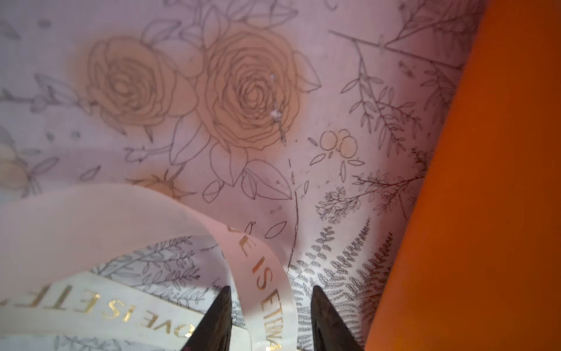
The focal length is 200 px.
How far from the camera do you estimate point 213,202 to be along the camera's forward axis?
86 millimetres

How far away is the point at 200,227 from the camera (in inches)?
3.43

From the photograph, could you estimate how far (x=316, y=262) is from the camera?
0.350ft

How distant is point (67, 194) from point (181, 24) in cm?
7.1

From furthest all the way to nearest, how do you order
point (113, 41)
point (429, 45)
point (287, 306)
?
1. point (287, 306)
2. point (429, 45)
3. point (113, 41)

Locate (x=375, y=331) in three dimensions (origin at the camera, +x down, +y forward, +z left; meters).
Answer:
(0.072, 0.102, -0.055)

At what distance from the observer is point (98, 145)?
0.071 m

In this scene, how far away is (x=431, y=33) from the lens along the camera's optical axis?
3.24 inches

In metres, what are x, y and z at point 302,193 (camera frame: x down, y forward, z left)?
(0.004, 0.093, -0.014)

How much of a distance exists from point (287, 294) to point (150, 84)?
0.349 ft

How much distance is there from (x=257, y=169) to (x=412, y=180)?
82mm

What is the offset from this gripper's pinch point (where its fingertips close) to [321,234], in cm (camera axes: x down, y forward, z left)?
(-2.6, 0.8, -2.7)

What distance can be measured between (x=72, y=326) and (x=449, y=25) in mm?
208

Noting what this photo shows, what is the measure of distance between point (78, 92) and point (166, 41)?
0.034m

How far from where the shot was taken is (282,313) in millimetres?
103

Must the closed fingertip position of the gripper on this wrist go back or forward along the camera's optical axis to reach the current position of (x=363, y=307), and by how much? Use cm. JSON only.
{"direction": "forward", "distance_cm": 3.1}

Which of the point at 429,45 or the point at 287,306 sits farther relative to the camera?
the point at 287,306

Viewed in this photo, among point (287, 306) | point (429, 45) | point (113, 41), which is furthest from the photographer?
point (287, 306)

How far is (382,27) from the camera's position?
3.06 inches

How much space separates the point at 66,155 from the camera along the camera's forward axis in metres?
0.070

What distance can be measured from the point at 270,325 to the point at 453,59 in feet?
0.481

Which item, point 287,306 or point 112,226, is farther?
point 287,306

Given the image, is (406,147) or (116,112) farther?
(406,147)

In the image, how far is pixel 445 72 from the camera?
8.8 cm

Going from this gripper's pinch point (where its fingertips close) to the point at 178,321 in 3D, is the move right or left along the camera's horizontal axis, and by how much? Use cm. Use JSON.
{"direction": "left", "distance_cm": 4.7}

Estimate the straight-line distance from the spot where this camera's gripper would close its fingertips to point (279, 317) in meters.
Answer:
0.018

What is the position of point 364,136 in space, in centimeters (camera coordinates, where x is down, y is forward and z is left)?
(-2.0, 9.0, -4.2)
